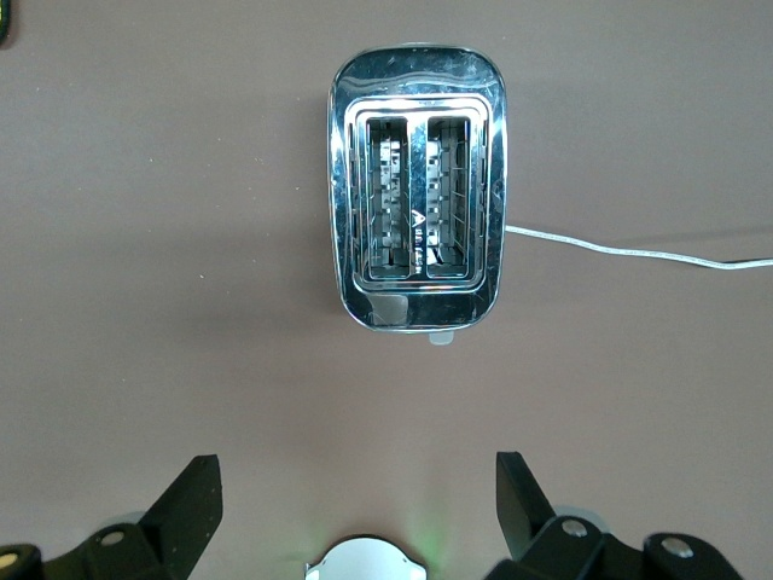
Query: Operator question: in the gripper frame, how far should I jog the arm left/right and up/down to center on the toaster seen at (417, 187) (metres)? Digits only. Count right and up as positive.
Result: [+0.037, +0.121]
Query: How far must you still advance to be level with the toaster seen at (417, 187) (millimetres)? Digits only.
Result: 255
